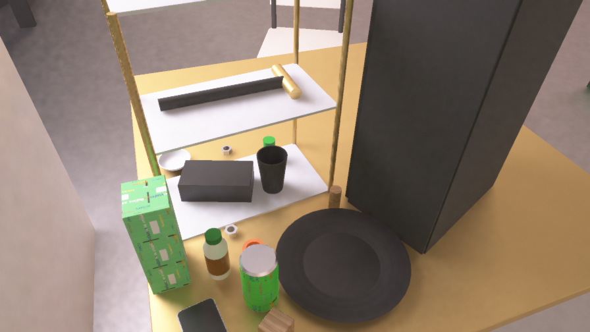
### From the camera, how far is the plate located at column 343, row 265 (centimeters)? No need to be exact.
80 centimeters

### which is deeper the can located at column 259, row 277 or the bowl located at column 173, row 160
the bowl

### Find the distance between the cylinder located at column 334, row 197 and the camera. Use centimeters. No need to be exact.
88 centimeters

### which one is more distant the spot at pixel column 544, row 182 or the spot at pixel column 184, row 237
the spot at pixel column 544, row 182

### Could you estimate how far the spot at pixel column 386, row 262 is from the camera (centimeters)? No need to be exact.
80 centimeters

